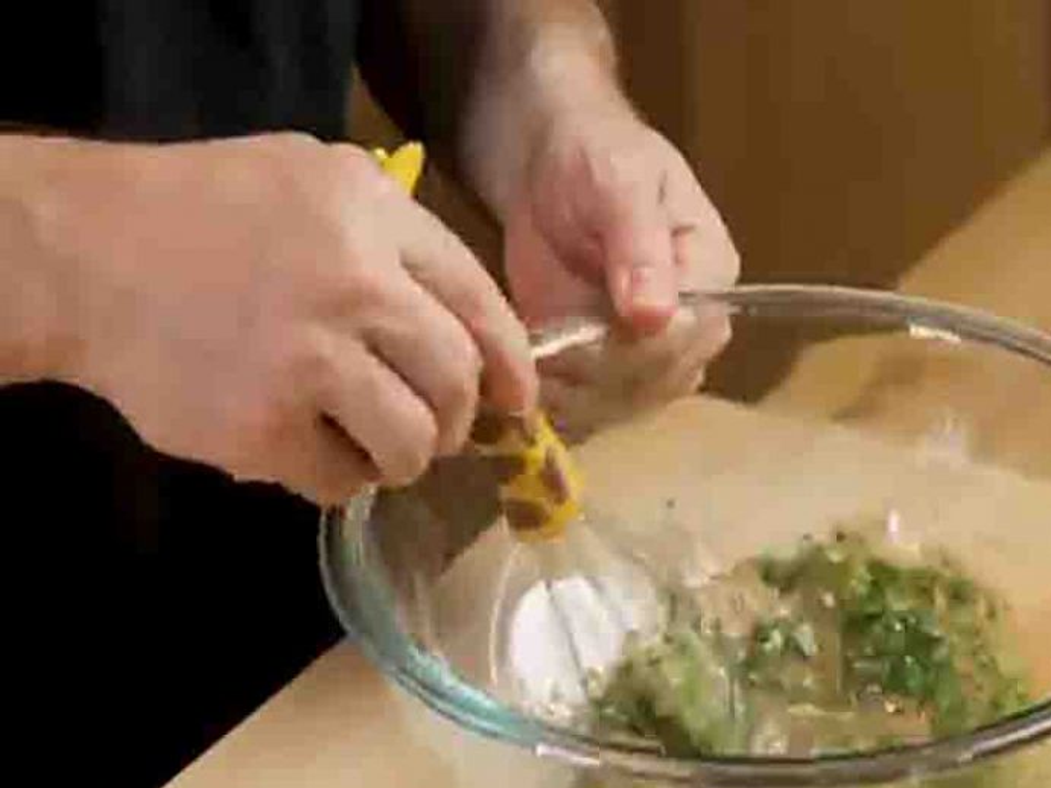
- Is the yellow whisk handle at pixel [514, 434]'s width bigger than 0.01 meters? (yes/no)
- Yes.
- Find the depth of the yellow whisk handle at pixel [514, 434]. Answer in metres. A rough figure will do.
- 1.3 meters.
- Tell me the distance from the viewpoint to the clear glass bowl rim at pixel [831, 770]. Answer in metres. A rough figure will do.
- 1.2 meters.
